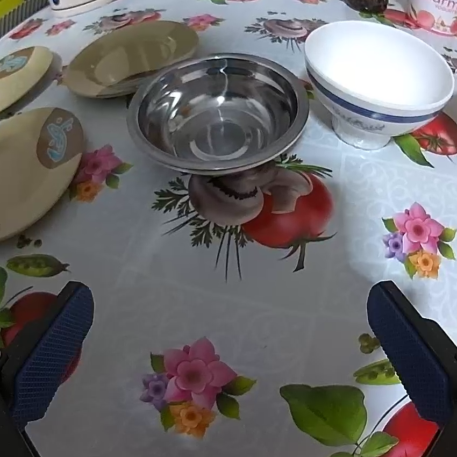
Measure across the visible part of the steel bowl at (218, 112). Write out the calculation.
Physical size: about 12.6 cm
Opposite edges: (128, 128), (308, 102)
Size in the image = sqrt((308 - 128)^2 + (128 - 102)^2) = 182 px
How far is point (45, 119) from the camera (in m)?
0.28
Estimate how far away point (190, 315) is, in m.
0.18
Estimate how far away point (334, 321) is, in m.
0.17
